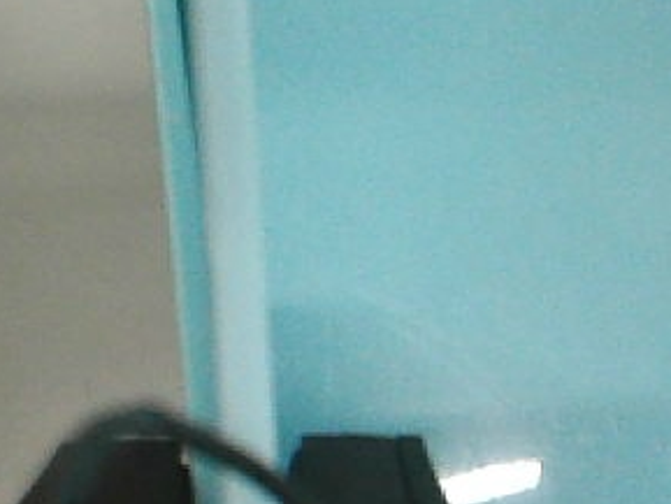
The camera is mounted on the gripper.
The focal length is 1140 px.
Query: Where along the depth axis is pixel (x=574, y=319), counting from the camera? A rough figure will do.
Result: 188 mm
Query: How far apart, point to point, are pixel (x=560, y=87) and the pale sky-blue bin at (x=597, y=96)? A rough figure will do.
Result: 6 mm
Query: I need the actual distance from pixel (x=574, y=319) to pixel (x=419, y=231), not the on-screen one. A rough figure will do.
Result: 28 mm
Query: Camera distance of the pale sky-blue bin at (x=597, y=96)? A rough figure will do.
Result: 189 mm
Query: From the camera, how far is pixel (x=272, y=140)? A rough figure will do.
Result: 186 mm
Query: Is the gap between the camera and pixel (x=560, y=87) smaller than 82 mm? (Y/N)
Result: N
